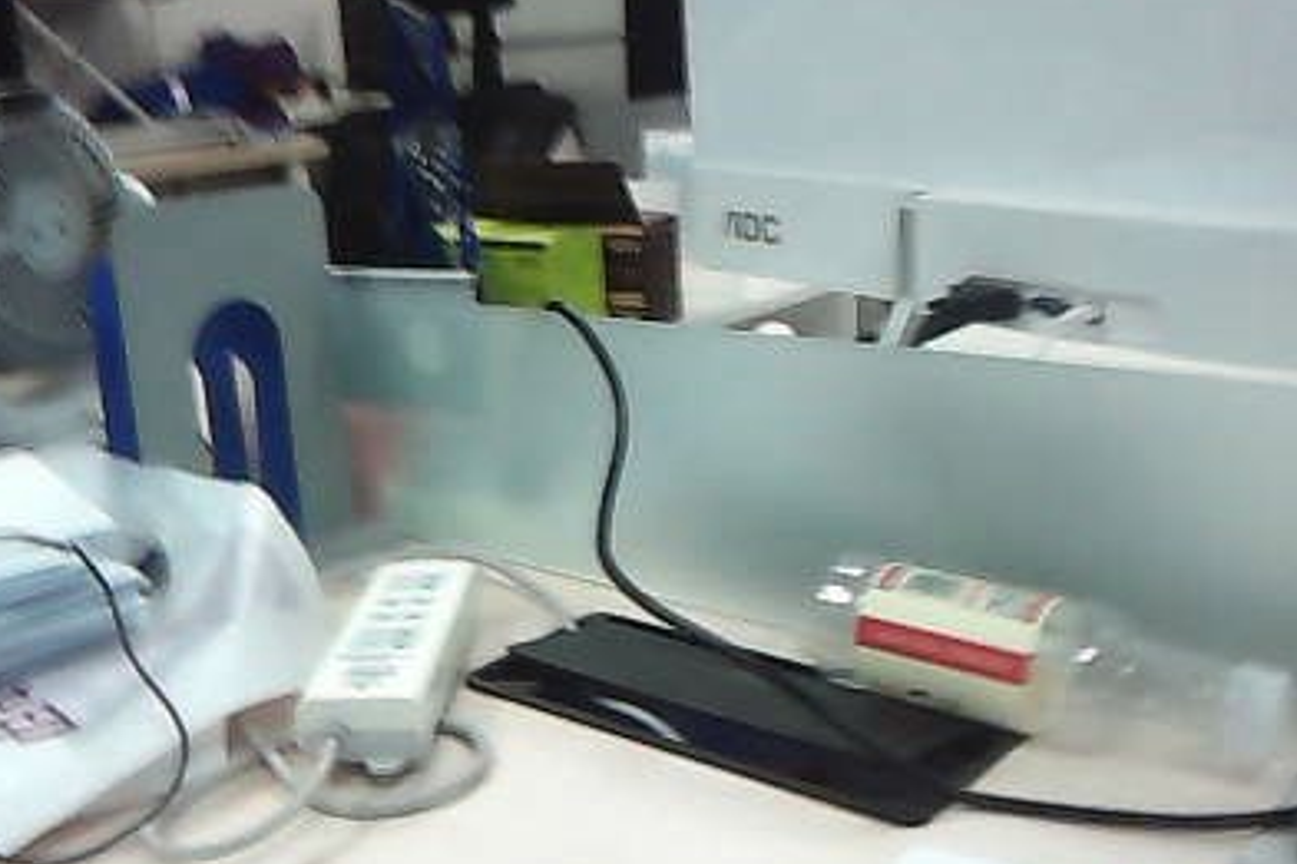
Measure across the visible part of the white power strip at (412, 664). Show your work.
Physical size ≈ 6.4 cm
Endpoints: (342, 631), (456, 685)
Size in pixels = sqrt((456 - 342)^2 + (685 - 631)^2) = 126 px
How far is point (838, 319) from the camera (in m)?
1.13
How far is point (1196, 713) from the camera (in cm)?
63.3
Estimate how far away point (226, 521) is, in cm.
81.6
